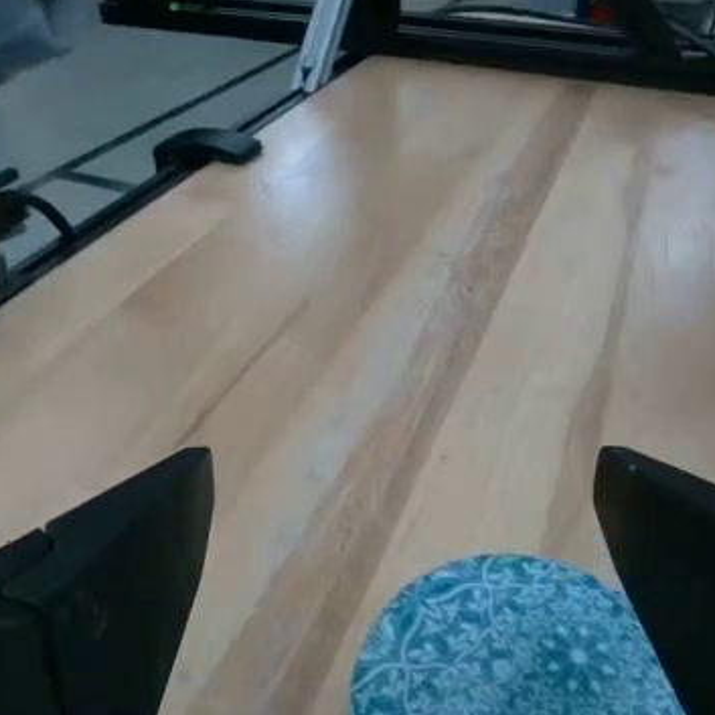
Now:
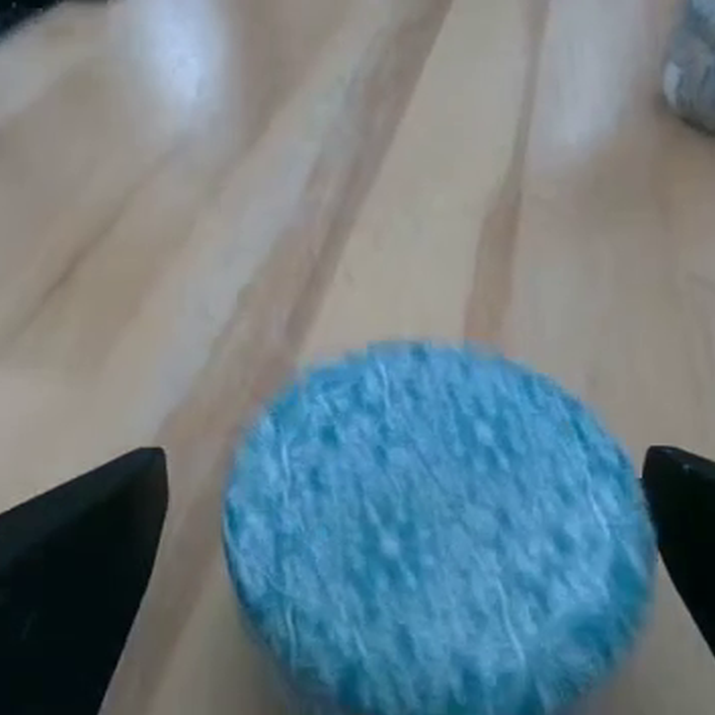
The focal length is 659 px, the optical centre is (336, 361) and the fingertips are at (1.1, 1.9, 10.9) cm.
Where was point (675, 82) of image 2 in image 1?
out of view
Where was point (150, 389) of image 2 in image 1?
[262, 543]
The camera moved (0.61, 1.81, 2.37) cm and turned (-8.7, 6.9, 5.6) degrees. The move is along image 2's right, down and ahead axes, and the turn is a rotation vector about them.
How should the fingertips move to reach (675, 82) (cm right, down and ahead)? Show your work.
In image 1: out of view, so can't triangulate
Depth ≈ 23.8 cm
Right of the camera ≈ 12.4 cm
Down from the camera ≈ -10.2 cm
Offset = (right, down, depth) − fingertips = (12.4, -10.2, 23.8) − (1.1, 1.9, 10.9) = (11.3, -12.1, 12.9) cm
If I closed now, would that point be between the fingertips? no
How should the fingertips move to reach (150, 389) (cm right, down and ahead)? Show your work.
In image 1: (262, 543)
Lens distortion: small
Corrected for the turn = (262, 543) rotated by (8.7, -6.9, -5.6) degrees = (197, 451)
Disparity in y = 451 − 389 = 62 px
Pixels from centre = 451 − 361 = 90 px
Depth = (focal length × move down − pixels from centre × move ahead) ÷ disparity = (659 × 1.81 − 90 × 2.37) ÷ 62 = (1192.79 − 213.3) ÷ 62 = 979.49 ÷ 62 = 15.8 cm
Right of the camera = (x − centre x) × depth ÷ focal length = (150 − 336) × 15.8 ÷ 659 = -4.5 cm
Down from the camera = (y − centre y) × depth ÷ focal length = (389 − 361) × 15.8 ÷ 659 = 0.7 cm
Offset = (right, down, depth) − fingertips = (-4.5, 0.7, 15.8) − (1.1, 1.9, 10.9) = (-5.6, -1.2, 4.9) cm
If I closed now, would that point be between the fingertips? no
